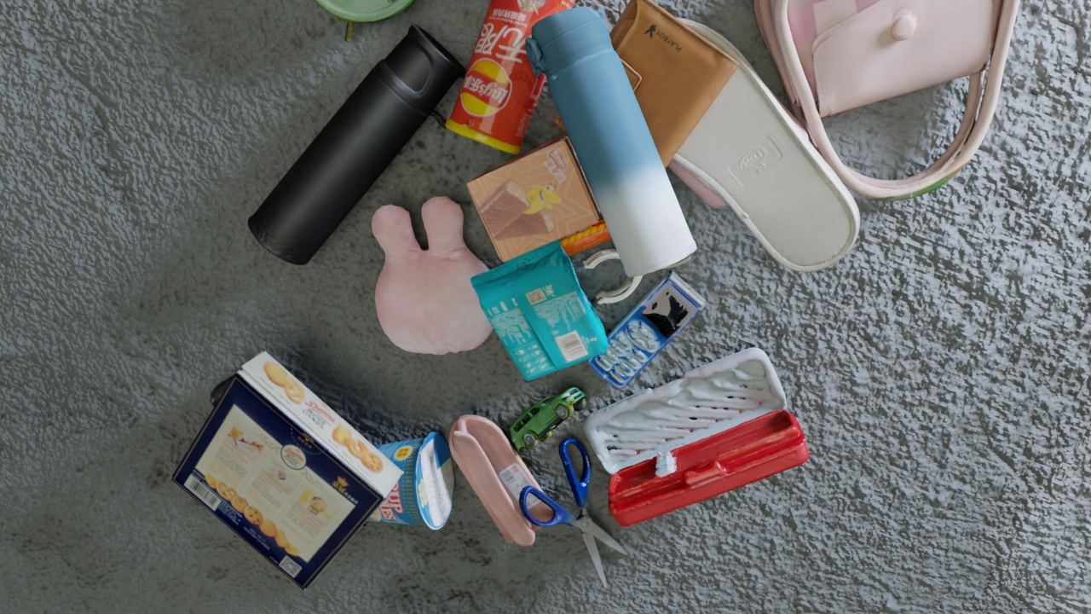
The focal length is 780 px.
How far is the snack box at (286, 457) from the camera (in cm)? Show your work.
Edges: (214, 389), (366, 520)
True size across the line of sight ≈ 19.7 cm
Size in the image = √((366 − 214)² + (520 − 389)²) = 201 px
Depth = focal length × true size ÷ size in the image = 780 × 19.7 ÷ 201 = 76.4 cm
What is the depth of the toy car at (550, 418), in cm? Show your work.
Edges: (513, 445), (579, 388)
True size across the line of sight ≈ 8.9 cm
Size in the image = √((579 − 513)² + (445 − 388)²) = 87 px
Depth = focal length × true size ÷ size in the image = 780 × 8.9 ÷ 87 = 79.8 cm
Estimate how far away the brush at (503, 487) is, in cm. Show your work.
Edges: (458, 417), (535, 538)
True size across the line of sight ≈ 14.8 cm
Size in the image = √((535 − 458)² + (538 − 417)²) = 143 px
Depth = focal length × true size ÷ size in the image = 780 × 14.8 ÷ 143 = 80.7 cm
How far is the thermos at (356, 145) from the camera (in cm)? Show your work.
Edges: (441, 43), (269, 251)
True size across the line of sight ≈ 25.1 cm
Size in the image = √((441 − 269)² + (251 − 43)²) = 270 px
Depth = focal length × true size ÷ size in the image = 780 × 25.1 ÷ 270 = 72.5 cm
